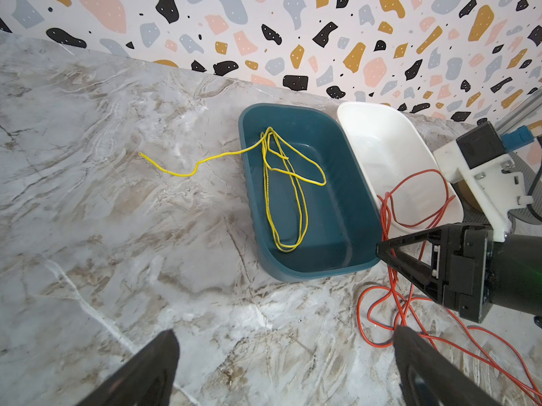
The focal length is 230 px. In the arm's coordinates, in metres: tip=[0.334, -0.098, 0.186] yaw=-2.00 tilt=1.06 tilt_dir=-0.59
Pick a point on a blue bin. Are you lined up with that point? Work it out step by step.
Blue bin: pixel (343, 233)
Going straight down, the gripper lands at: (237, 361)
Offset right in the image ≈ 0.140 m
Offset up in the image ≈ 0.153 m
Image right, in the arm's axes = (cos(yaw), sin(yaw)) = (cos(-2.00), sin(-2.00)) = (-0.416, -0.909)
Image up, in the arm's axes = (-sin(yaw), cos(yaw)) = (0.909, -0.416)
Move = offset right · image right + offset up · image up = 0.140 · (-0.416, -0.909) + 0.153 · (0.909, -0.416) = (0.081, -0.191) m
Goal = tip + move = (0.334, -0.098) + (0.081, -0.191) = (0.415, -0.289) m
Length of the move = √(0.081² + (-0.191)²) = 0.207 m
Lined up (within 0.02 m)? 0.207 ≥ 0.02, so no
